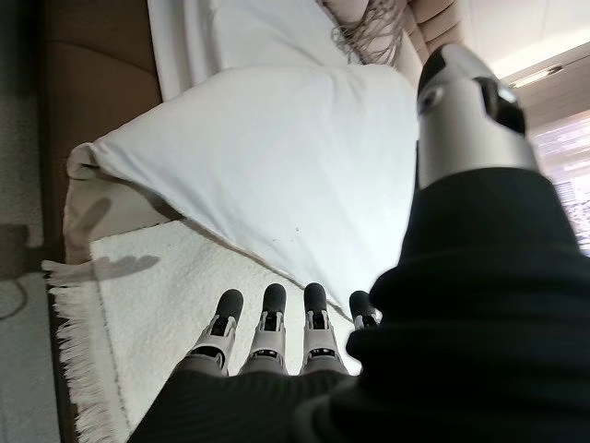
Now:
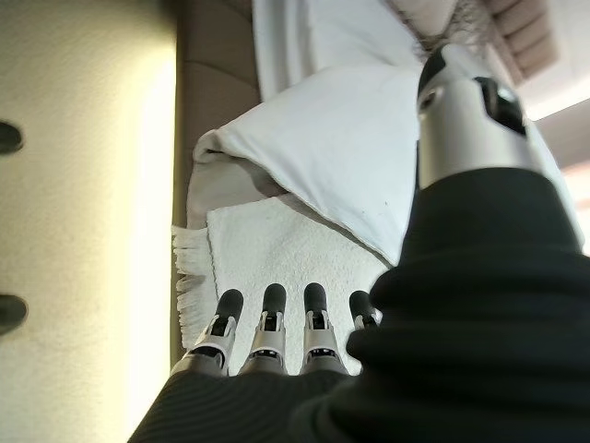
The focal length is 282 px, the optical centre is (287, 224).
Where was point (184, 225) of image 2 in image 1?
[62, 259]
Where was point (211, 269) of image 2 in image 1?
[100, 311]
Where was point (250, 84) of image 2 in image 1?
[148, 71]
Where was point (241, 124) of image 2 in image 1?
[124, 137]
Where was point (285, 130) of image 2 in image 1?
[182, 146]
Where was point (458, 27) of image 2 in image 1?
[375, 14]
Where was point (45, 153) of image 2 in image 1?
out of view
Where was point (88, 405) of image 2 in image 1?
out of view
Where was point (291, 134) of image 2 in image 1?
[190, 151]
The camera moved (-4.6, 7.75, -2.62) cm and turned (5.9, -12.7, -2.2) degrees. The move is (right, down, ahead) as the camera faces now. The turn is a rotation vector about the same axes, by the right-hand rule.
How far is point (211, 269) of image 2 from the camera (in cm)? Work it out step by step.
In image 1: (100, 311)
Lens distortion: small
Without the rotation = (100, 311) rotated by (-5.9, 12.7, 2.2) degrees = (172, 327)
Disparity in y = 327 − 269 = 58 px
Pixels from centre = 327 − 224 = 103 px
Depth = (focal length × move down − pixels from centre × move ahead) ÷ disparity = (282 × 7.75 − 103 × (-2.62)) ÷ 58 = (2185.5 − (-269.86)) ÷ 58 = 2455.36 ÷ 58 = 42.3 cm
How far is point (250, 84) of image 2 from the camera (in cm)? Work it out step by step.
In image 1: (148, 71)
Lens distortion: small
Without the rotation = (148, 71) rotated by (-5.9, 12.7, 2.2) degrees = (228, 113)
Disparity in y = 113 − 84 = 29 px
Pixels from centre = 113 − 224 = -111 px
Depth = (focal length × move down − pixels from centre × move ahead) ÷ disparity = (282 × 7.75 − (-111) × (-2.62)) ÷ 29 = (2185.5 − 290.82) ÷ 29 = 1894.68 ÷ 29 = 65.3 cm
